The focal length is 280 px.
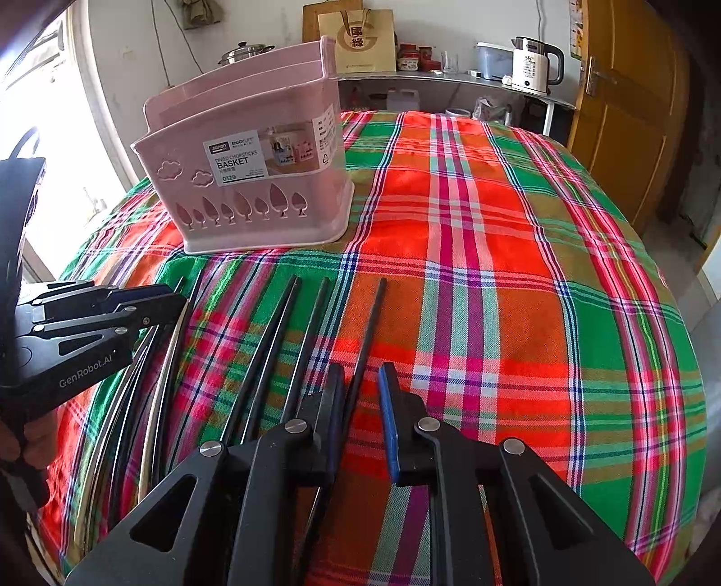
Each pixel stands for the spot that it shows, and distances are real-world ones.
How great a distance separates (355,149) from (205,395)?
0.960 ft

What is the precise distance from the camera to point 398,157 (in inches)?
10.66

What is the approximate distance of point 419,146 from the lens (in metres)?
0.29

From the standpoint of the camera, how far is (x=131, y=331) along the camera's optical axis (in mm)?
114

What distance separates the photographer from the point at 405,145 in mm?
291

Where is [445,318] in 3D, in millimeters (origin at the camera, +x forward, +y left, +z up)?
(141, -46, -8)

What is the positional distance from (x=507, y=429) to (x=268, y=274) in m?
0.16

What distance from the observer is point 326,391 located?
0.10 metres

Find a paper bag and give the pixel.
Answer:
[355, 40]

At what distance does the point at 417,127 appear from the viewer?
13.31 inches

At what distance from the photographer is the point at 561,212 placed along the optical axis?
194 millimetres

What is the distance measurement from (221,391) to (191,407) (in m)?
0.02

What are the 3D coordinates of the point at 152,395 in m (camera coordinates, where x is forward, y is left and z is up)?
(0.128, 0.125, -0.057)

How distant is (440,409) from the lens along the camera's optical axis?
0.374ft

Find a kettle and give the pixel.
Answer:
(533, 62)

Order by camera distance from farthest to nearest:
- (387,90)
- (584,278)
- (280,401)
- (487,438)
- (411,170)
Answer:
(387,90)
(411,170)
(584,278)
(280,401)
(487,438)

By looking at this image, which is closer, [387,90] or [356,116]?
[356,116]

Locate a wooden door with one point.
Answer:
(631, 112)

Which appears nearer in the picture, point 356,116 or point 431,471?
point 431,471

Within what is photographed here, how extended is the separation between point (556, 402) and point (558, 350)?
3.0cm
